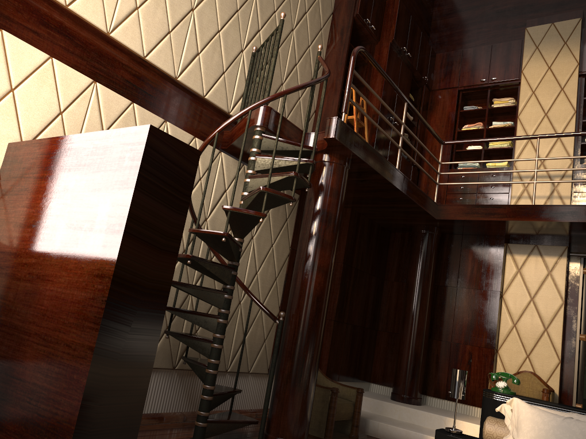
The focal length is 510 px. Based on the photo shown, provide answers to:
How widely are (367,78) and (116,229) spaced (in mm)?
4332

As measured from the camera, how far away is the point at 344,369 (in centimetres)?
546

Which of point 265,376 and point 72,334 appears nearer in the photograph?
point 72,334

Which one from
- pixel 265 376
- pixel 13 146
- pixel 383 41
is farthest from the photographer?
pixel 383 41

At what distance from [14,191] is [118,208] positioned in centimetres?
92

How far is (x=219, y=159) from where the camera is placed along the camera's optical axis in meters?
4.21

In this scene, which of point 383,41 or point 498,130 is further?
point 498,130

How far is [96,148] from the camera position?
90.9 inches

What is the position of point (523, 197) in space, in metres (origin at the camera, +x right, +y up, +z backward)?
(2.56, 0.25, -5.66)

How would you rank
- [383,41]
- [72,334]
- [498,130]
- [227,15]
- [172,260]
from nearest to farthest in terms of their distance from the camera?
1. [72,334]
2. [172,260]
3. [227,15]
4. [383,41]
5. [498,130]

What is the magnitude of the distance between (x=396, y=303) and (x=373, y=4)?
345 centimetres

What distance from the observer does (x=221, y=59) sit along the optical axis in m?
4.20

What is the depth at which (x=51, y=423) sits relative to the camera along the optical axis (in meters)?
1.96

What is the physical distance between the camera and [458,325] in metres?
5.59

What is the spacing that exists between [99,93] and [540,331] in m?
4.67

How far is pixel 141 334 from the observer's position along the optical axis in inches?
83.0

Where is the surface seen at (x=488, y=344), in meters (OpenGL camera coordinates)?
(2.06, -1.31, -5.37)

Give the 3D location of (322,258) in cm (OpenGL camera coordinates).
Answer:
(22, -29, -381)

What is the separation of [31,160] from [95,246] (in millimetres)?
841

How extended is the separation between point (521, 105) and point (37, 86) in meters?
5.15

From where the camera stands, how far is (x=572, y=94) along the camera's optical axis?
567 centimetres

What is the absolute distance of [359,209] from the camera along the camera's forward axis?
218 inches

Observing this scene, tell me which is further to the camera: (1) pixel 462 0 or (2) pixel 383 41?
(1) pixel 462 0
